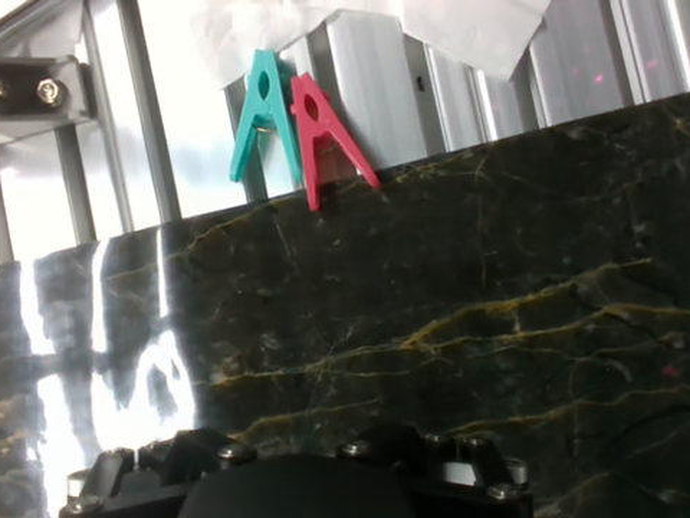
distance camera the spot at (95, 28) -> 28.6 cm
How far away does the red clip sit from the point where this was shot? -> 26.3 cm
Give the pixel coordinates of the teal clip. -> (260, 118)
